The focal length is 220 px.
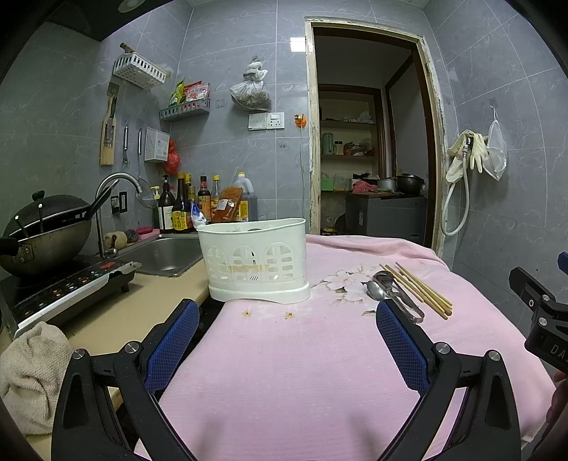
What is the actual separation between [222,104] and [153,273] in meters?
0.90

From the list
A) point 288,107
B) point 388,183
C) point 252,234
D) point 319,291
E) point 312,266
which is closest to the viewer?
point 252,234

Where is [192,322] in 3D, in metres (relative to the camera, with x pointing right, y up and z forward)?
(-0.048, -0.043, 0.099)

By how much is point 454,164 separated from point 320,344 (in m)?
1.09

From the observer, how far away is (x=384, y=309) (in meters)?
0.10

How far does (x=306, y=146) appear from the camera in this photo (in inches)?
37.29

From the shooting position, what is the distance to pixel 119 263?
318 millimetres

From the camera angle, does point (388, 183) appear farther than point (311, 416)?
Yes

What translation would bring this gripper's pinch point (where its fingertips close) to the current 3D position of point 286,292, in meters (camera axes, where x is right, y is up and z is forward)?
(0.002, -0.050, 0.211)

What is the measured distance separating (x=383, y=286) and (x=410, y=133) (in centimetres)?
169.6

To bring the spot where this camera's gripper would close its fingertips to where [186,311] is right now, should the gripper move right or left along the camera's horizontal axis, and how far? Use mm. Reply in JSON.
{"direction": "left", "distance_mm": 48}

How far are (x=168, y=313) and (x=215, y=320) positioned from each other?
0.255 feet

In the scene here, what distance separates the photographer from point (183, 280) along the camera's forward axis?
1.345 feet

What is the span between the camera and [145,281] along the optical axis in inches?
15.30

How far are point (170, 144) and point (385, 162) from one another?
1.97 m

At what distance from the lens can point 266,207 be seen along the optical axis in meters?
1.02

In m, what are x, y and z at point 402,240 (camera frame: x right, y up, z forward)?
(0.325, -0.004, 0.543)

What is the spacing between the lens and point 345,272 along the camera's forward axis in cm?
45.8

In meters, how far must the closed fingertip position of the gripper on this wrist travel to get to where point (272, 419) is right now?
0.12

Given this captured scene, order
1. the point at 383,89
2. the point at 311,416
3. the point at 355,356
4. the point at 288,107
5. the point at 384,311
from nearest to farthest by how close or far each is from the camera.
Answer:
the point at 384,311 → the point at 311,416 → the point at 355,356 → the point at 288,107 → the point at 383,89

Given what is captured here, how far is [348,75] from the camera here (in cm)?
179.1

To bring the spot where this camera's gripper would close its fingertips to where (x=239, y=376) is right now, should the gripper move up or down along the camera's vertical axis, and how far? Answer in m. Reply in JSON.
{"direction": "down", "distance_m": 0.105}

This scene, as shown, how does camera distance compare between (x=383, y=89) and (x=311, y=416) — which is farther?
(x=383, y=89)

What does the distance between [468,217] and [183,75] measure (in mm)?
1746

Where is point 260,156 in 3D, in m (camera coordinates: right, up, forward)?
(-0.116, 0.389, 0.968)

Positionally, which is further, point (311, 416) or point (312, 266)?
point (312, 266)

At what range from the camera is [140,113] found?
0.69m
